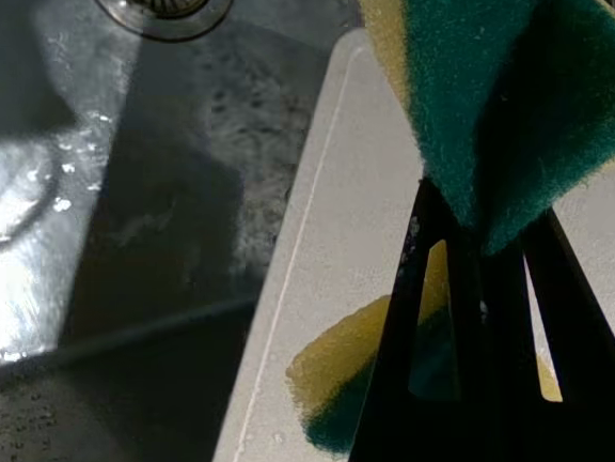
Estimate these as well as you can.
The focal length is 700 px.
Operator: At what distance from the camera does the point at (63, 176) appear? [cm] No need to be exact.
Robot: ~52 centimeters
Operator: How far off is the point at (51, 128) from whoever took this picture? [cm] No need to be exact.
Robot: ~52 centimeters
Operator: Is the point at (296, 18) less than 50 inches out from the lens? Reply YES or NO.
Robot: YES
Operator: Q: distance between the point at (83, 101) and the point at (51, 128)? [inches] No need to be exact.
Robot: ~1 inch
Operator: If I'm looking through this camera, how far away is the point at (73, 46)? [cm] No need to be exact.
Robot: ~52 centimeters
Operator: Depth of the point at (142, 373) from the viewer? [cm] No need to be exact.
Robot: ~49 centimeters
